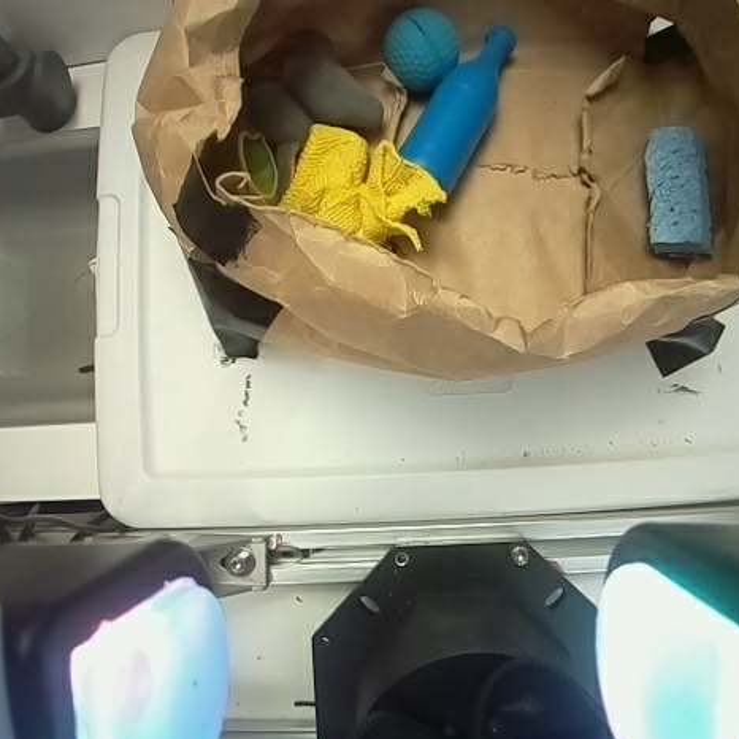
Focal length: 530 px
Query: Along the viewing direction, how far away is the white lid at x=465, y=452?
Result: 27.7 centimetres
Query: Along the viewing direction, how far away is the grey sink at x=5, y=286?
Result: 37.6 centimetres
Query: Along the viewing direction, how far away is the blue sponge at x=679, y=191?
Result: 25.7 centimetres
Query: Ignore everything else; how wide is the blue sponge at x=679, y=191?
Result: 3.0 centimetres
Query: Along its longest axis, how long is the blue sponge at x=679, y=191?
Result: 6.8 centimetres
